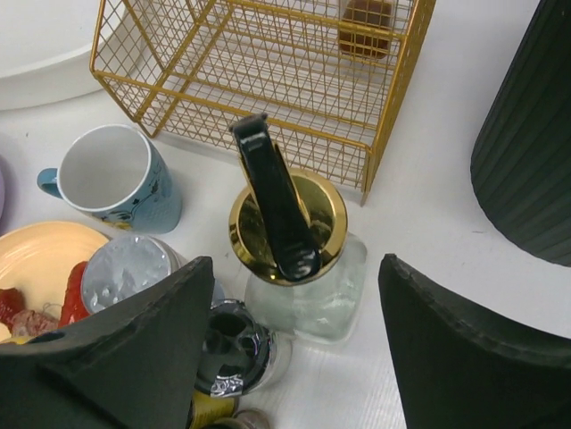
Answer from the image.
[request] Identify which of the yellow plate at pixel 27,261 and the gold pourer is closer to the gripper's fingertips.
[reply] gold pourer
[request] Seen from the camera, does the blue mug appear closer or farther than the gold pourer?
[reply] farther
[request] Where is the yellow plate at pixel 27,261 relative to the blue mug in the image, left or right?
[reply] left
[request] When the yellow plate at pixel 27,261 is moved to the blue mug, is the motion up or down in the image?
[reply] up
